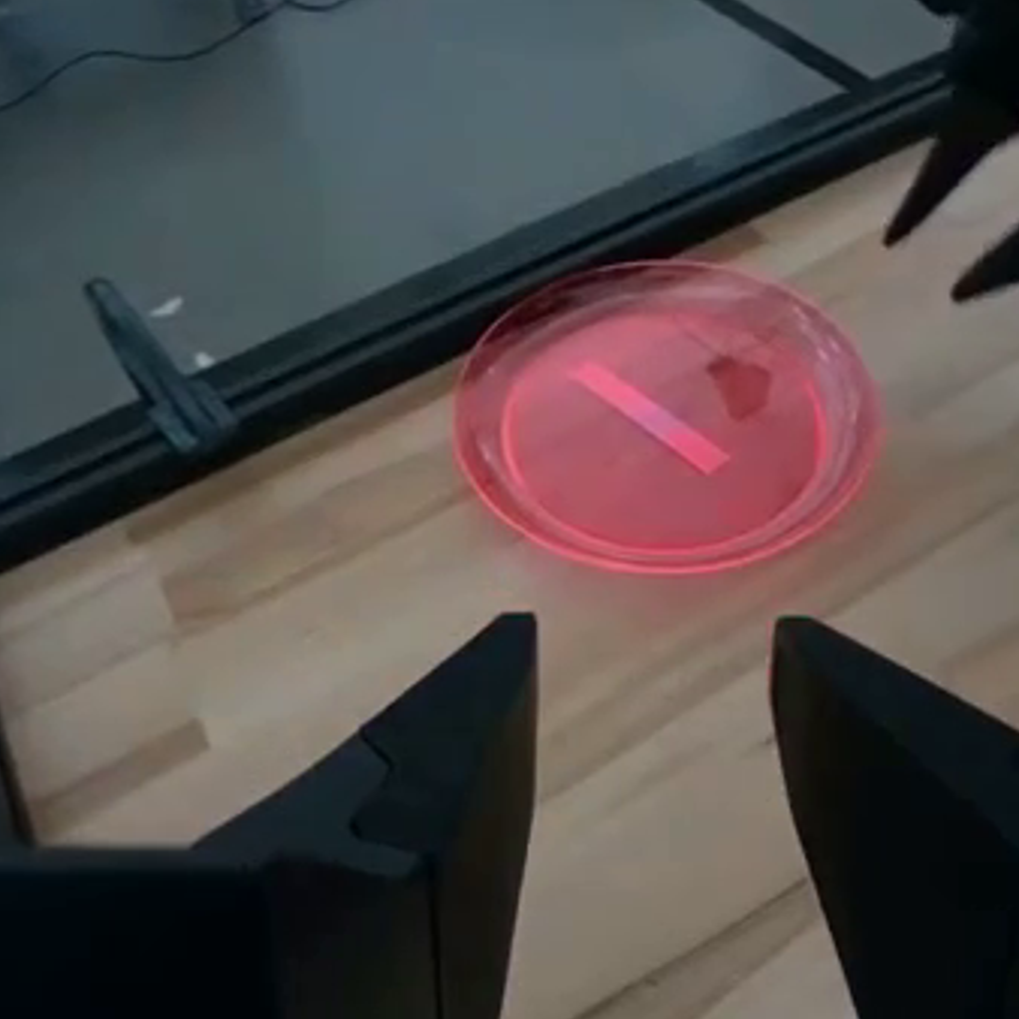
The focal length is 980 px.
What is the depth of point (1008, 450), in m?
0.356
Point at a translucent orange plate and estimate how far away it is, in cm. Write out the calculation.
Pixel: (670, 423)
Edge pixels: (456, 417), (875, 417)
Size in pixels = 875 - 456 = 419 px
Physical size: about 15.9 cm
Distance = focal length * physical size / size in pixels = 980 * 15.9 / 419 = 37.2 cm
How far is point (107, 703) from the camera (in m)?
0.313
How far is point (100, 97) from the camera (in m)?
2.203
